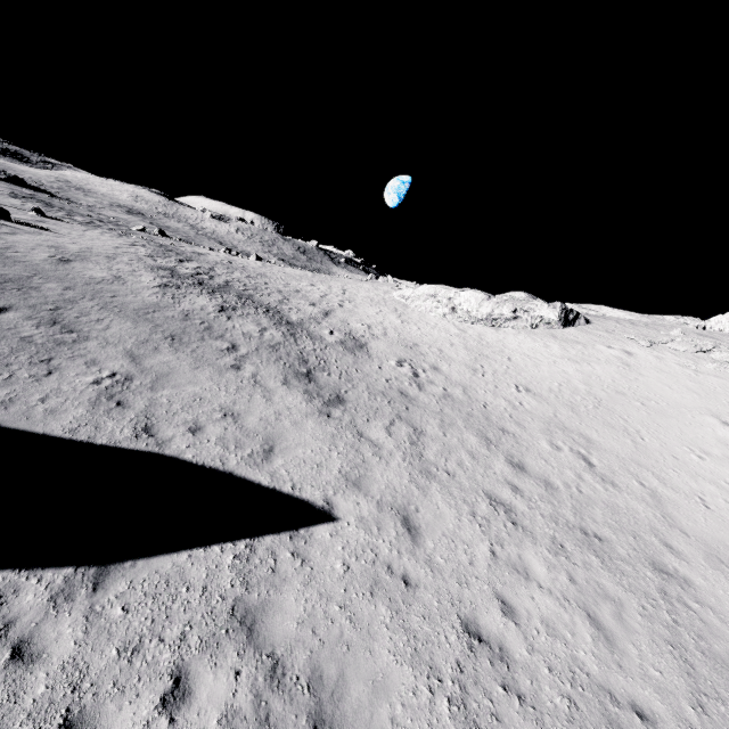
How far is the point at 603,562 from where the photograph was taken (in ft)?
29.3

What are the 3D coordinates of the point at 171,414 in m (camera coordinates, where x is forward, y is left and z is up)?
(9.77, 5.18, -1.33)

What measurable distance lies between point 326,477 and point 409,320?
19417 millimetres

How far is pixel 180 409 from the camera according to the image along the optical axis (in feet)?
33.0

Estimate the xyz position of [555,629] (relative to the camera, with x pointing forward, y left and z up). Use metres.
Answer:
(7.04, -3.68, -5.11)

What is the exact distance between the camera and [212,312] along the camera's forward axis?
58.5 feet

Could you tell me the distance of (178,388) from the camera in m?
10.9

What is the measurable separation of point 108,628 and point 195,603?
112 centimetres

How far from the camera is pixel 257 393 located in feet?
39.4

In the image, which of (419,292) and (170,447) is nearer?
(170,447)

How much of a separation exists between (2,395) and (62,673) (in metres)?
6.77

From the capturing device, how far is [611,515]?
10570 mm

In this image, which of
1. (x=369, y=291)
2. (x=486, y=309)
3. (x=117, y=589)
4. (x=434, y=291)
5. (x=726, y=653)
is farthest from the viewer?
(x=369, y=291)

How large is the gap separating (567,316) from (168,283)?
27.6 metres

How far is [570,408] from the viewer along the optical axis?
16547 millimetres

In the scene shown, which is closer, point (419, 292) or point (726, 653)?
point (726, 653)

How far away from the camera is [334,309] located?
2628cm

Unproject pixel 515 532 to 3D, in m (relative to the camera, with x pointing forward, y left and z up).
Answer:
(9.27, -3.84, -4.27)

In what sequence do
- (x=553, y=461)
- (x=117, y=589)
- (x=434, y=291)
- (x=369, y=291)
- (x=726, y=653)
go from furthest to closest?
(x=369, y=291)
(x=434, y=291)
(x=553, y=461)
(x=726, y=653)
(x=117, y=589)

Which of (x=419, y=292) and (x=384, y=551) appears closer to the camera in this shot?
(x=384, y=551)

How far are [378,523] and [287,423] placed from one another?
13.7 feet

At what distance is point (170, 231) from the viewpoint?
253 ft

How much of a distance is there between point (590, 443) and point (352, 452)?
9.75 meters
